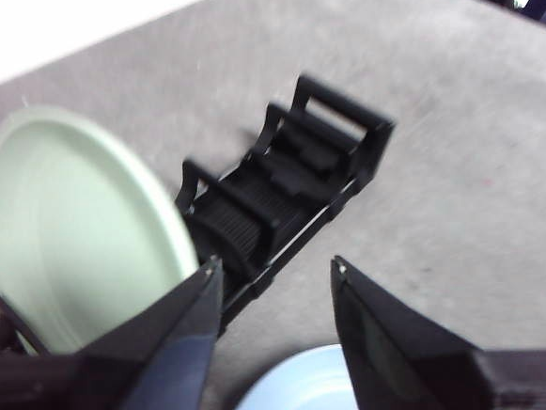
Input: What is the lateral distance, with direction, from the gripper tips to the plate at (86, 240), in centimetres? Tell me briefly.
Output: Close to 12.3 cm left.
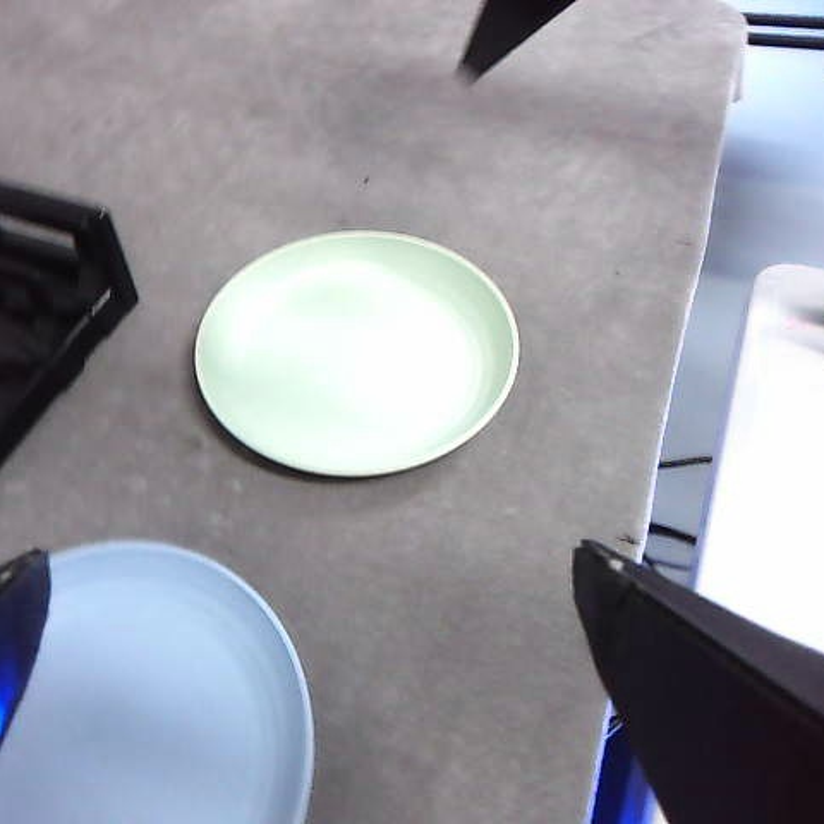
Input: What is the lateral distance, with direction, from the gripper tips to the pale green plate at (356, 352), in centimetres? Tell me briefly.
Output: Close to 2.8 cm right.
